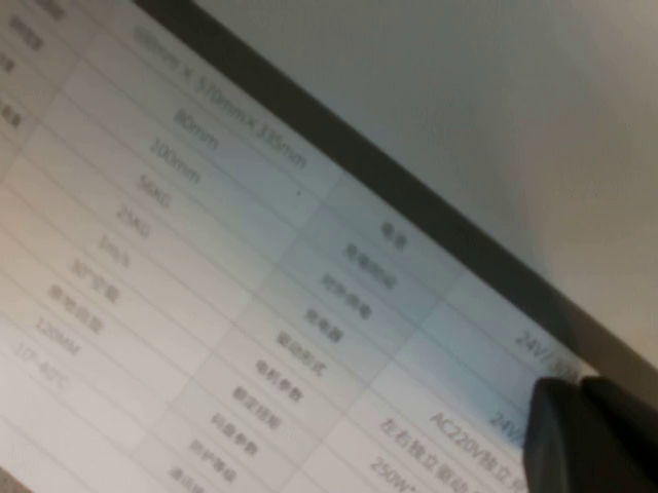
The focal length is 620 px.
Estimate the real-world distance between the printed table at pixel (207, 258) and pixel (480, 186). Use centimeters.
5.8

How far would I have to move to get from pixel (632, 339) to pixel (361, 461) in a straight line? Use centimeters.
5.9

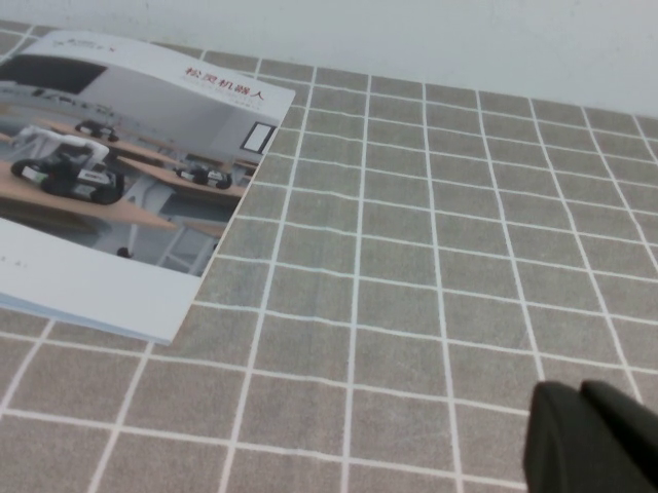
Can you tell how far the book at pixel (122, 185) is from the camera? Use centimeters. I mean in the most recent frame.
37.5

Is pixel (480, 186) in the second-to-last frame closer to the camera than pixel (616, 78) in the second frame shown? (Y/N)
Y

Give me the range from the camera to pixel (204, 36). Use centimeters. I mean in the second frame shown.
54.8

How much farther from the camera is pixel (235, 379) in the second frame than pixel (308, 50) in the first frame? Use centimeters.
16.2

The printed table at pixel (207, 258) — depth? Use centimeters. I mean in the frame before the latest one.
13.1

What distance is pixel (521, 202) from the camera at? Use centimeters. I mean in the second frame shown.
43.8

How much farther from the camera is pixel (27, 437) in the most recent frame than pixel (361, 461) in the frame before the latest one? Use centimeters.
12.1

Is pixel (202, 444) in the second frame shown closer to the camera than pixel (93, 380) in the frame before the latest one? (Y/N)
N

